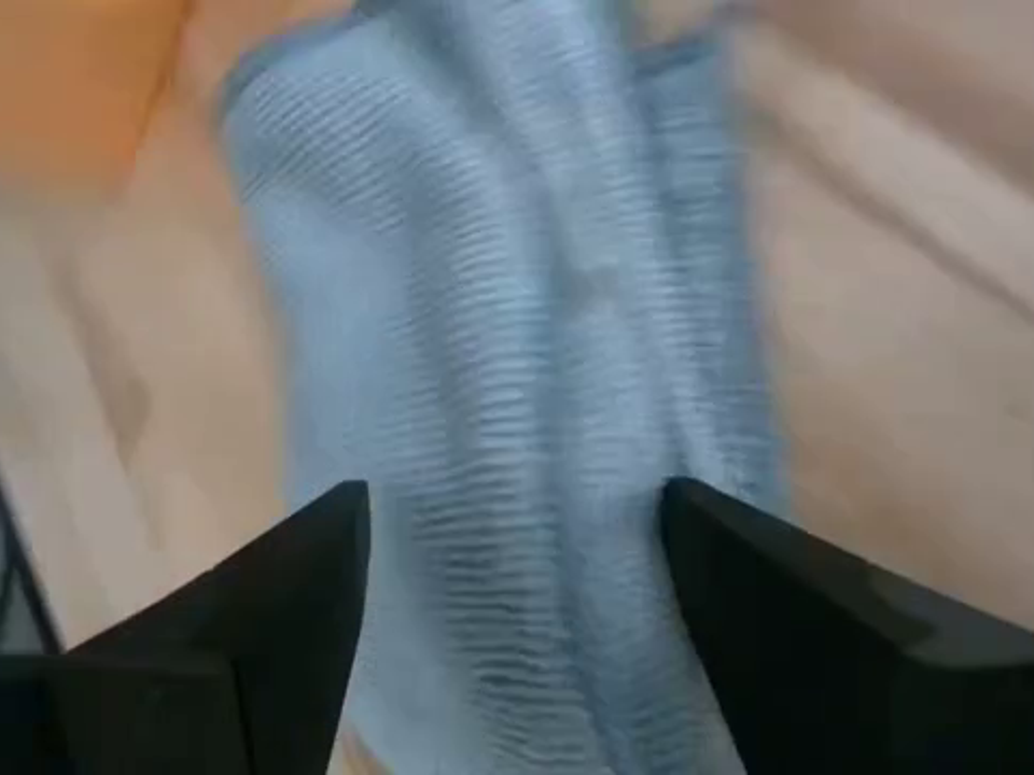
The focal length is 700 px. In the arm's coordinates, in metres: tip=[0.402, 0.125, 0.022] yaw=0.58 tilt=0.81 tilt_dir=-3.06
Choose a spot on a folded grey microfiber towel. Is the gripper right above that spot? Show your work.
Folded grey microfiber towel: at (511, 388)
Where the gripper would land: (579, 496)
Gap right in the image ~ -0.013 m
Gap up in the image ~ 0.019 m
Image right, in the arm's axes = (cos(yaw), sin(yaw)) = (cos(0.58), sin(0.58)) = (0.836, 0.548)
Image up, in the arm's axes = (-sin(yaw), cos(yaw)) = (-0.548, 0.836)
Move = gap right * image right + gap up * image up = -0.013 * (0.836, 0.548) + 0.019 * (-0.548, 0.836) = (-0.021, 0.009) m
Goal = tip + move = (0.402, 0.125) + (-0.021, 0.009) = (0.381, 0.134) m
Length of the move = sqrt((-0.021)**2 + 0.009**2) = 0.023 m
Lined up (within 0.02 m)? 0.023 >= 0.02, so no
